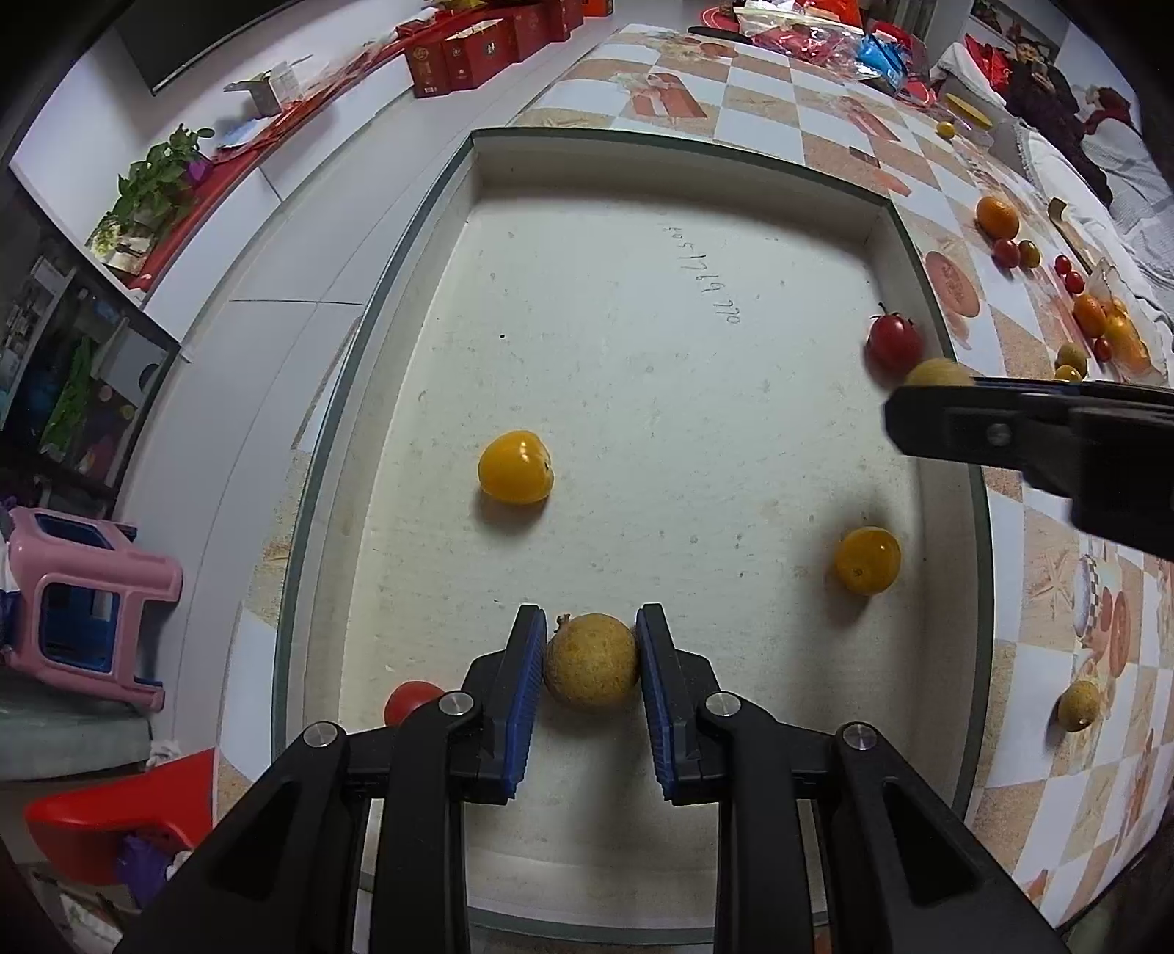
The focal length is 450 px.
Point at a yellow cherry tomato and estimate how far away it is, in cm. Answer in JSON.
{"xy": [515, 472], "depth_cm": 12.6}
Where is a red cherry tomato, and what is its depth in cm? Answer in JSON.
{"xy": [397, 707], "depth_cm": 10.7}
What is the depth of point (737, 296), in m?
0.165
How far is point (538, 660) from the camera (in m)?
0.105
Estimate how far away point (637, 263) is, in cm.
16.9
